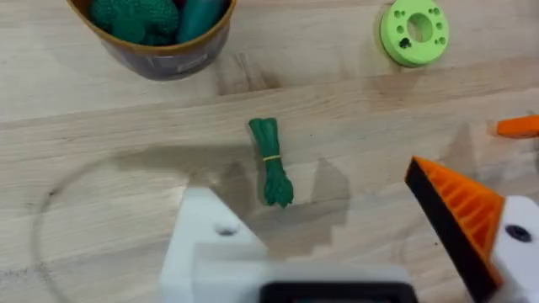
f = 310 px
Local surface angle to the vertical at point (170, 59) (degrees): 3 degrees
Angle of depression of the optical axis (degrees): 76 degrees
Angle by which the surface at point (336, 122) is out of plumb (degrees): 90 degrees
